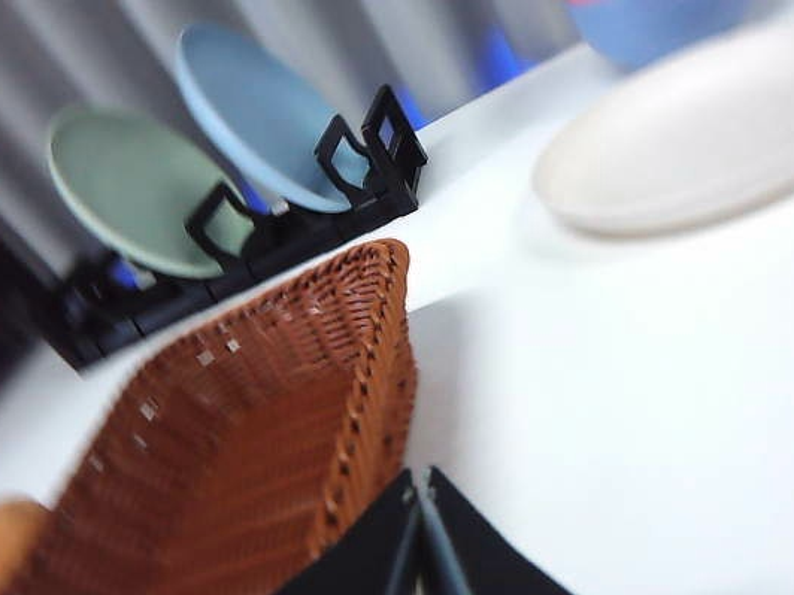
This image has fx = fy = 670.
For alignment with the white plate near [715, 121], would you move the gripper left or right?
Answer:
Right.
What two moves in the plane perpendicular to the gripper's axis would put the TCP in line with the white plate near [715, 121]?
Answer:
0.185 metres right, 0.056 metres up.
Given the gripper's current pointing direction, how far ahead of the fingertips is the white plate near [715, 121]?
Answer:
0.332 metres.
